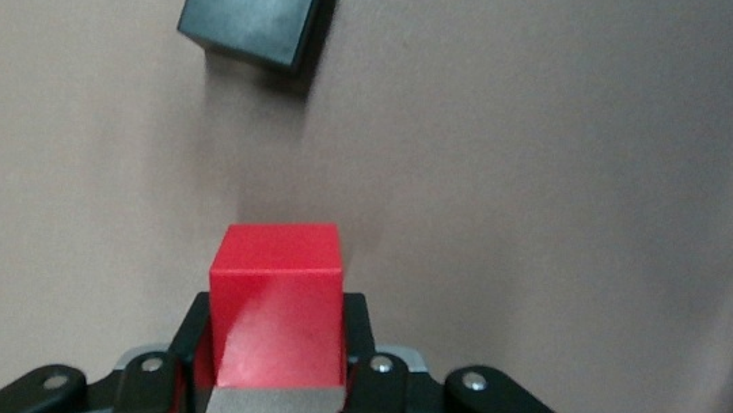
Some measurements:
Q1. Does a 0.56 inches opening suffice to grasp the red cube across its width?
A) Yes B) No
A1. B) No

